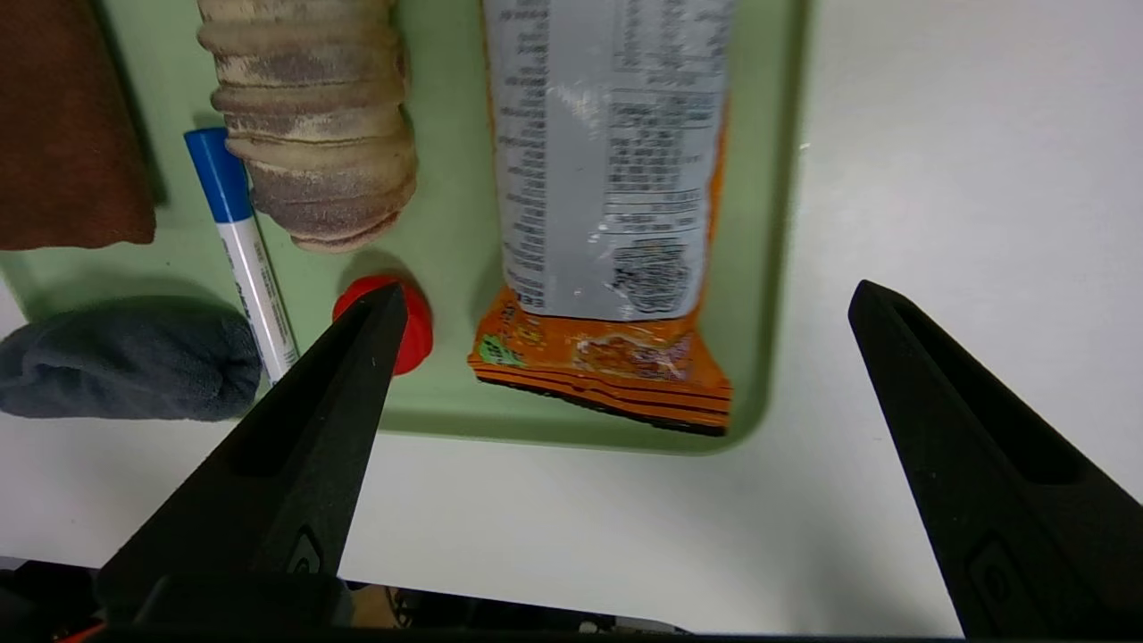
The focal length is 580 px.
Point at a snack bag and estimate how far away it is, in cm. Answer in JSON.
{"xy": [604, 65], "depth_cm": 16.6}
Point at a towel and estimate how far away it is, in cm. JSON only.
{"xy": [132, 360], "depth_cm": 25.2}
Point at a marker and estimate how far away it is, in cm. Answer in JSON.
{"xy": [220, 168], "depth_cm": 24.2}
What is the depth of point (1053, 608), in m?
0.069
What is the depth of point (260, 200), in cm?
21.8
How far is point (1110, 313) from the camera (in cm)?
22.4
